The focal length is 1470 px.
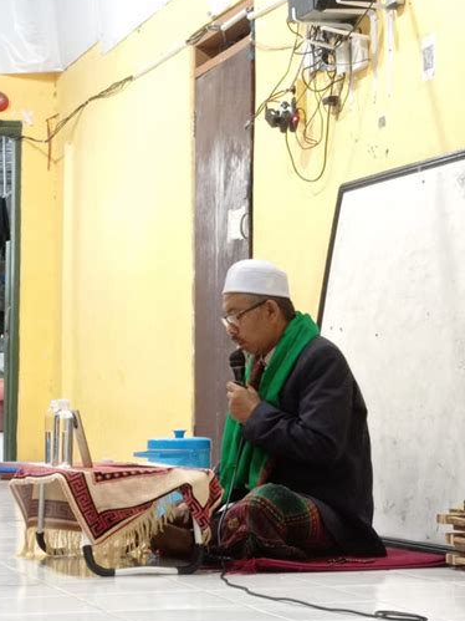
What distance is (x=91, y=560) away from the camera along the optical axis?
4.48 meters

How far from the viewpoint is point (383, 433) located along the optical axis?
5.53 m

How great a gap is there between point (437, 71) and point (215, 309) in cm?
257

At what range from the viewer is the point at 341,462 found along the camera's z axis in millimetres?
4722

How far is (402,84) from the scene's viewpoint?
5746mm

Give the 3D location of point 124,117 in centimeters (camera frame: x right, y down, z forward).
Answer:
(-69, -124, 948)

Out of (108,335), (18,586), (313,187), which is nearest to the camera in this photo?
(18,586)

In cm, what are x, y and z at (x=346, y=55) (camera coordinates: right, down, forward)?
(48, -107, 620)

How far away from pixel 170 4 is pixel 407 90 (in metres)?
3.16

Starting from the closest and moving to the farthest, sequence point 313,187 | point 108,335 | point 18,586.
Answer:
point 18,586 < point 313,187 < point 108,335

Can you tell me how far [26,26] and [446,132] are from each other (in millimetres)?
6173

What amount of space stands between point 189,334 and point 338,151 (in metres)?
2.18

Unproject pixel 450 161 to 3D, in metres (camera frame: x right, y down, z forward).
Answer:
(0.78, -0.53, 5.23)

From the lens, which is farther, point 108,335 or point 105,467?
point 108,335

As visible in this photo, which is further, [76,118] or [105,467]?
[76,118]

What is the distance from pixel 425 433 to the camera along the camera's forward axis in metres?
5.21

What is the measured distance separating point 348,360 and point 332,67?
1306 mm

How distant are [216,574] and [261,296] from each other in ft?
3.03

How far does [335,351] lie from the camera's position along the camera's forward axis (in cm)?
475

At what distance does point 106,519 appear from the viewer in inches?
176

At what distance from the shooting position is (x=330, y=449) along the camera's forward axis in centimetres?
460

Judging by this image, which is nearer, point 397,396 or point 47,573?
point 47,573

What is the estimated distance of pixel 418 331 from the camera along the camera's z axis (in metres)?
5.33
